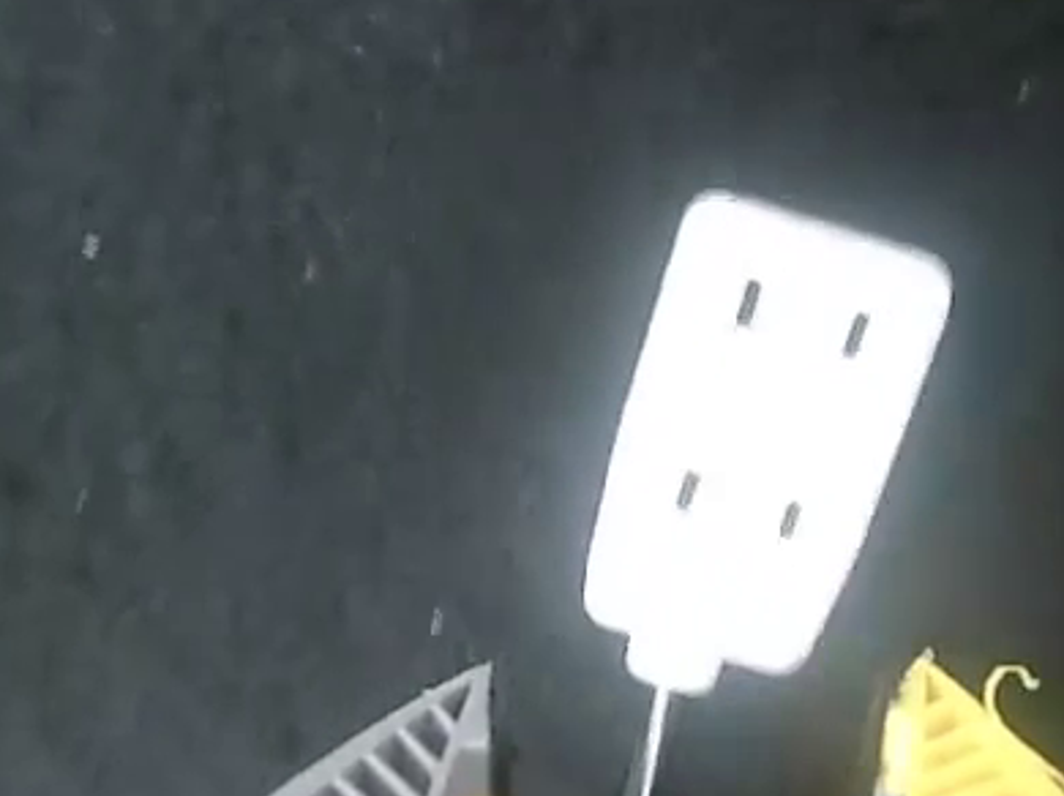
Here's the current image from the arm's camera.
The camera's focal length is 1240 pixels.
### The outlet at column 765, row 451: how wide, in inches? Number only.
1.3

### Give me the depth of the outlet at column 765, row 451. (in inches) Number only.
5.9

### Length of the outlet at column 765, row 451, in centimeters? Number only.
6.3

